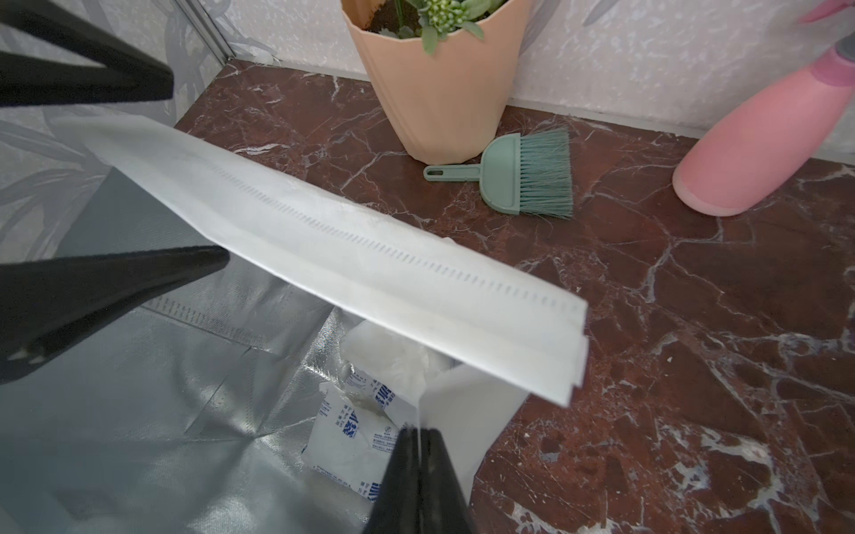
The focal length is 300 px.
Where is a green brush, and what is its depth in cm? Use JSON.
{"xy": [521, 171], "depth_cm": 40.4}
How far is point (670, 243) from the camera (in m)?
0.344
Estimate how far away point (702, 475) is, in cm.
26.5
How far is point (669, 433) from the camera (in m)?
0.280
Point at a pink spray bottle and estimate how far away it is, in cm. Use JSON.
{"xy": [758, 145], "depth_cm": 27.9}
